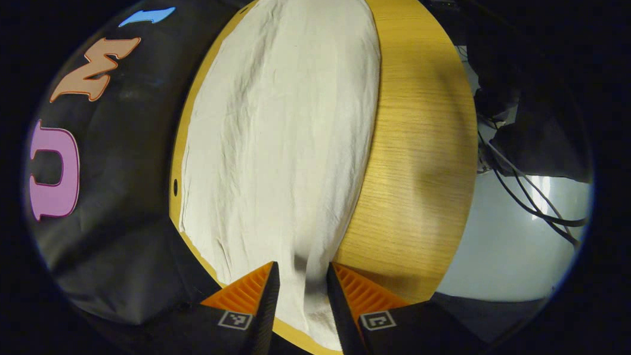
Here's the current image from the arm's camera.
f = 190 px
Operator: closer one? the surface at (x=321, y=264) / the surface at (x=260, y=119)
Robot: Comparing the surface at (x=321, y=264) with the surface at (x=260, y=119), the nearer to the camera is the surface at (x=321, y=264).
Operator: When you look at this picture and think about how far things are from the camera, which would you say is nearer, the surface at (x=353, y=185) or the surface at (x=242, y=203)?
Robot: Out of the surface at (x=353, y=185) and the surface at (x=242, y=203), closest to the camera is the surface at (x=353, y=185).
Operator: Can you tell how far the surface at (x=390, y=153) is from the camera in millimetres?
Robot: The distance between the camera and the surface at (x=390, y=153) comes out to 100 mm.
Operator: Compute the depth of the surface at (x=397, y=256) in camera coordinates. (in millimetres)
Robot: The surface at (x=397, y=256) lies at roughly 93 mm from the camera.
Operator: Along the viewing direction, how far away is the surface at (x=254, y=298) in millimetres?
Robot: Relative to the camera, the surface at (x=254, y=298) sits at a depth of 76 mm.
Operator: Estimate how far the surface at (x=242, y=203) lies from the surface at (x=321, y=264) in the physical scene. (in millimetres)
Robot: From the surface at (x=321, y=264) to the surface at (x=242, y=203) it is 110 mm.
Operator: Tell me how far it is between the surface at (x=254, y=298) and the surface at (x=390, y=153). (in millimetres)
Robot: A straight line from the surface at (x=254, y=298) to the surface at (x=390, y=153) would be 115 mm long.
